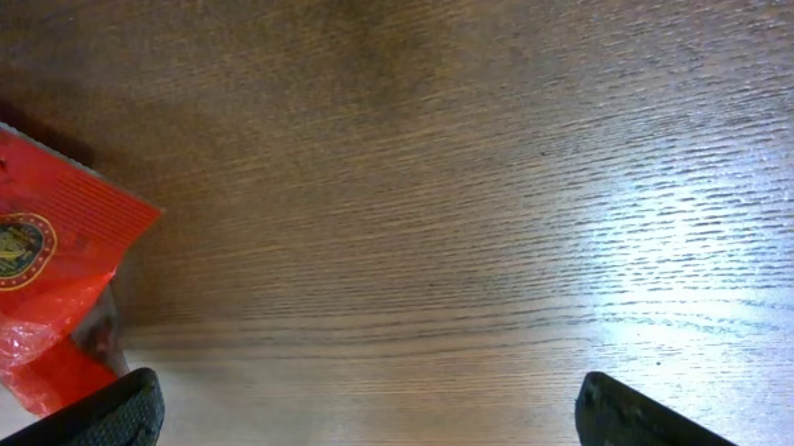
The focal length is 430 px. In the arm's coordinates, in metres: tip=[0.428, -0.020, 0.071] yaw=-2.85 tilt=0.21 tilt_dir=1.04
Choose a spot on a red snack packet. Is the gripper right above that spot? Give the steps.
Red snack packet: pixel (46, 224)
Going straight down, the gripper lands at: (401, 217)
Offset right in the picture ~ -0.124 m
Offset up in the picture ~ 0.002 m
Picture right, in the arm's axes = (cos(yaw), sin(yaw)) = (cos(-2.85), sin(-2.85)) = (-0.958, -0.287)
Picture up, in the arm's axes = (-sin(yaw), cos(yaw)) = (0.287, -0.958)
Move = offset right * picture right + offset up * picture up = -0.124 * (-0.958, -0.287) + 0.002 * (0.287, -0.958) = (0.119, 0.034) m
New position = tip + move = (0.428, -0.020) + (0.119, 0.034) = (0.547, 0.014) m
Distance to move = sqrt(0.119**2 + 0.034**2) = 0.124 m
Lined up (within 0.02 m)? 0.124 >= 0.02, so no
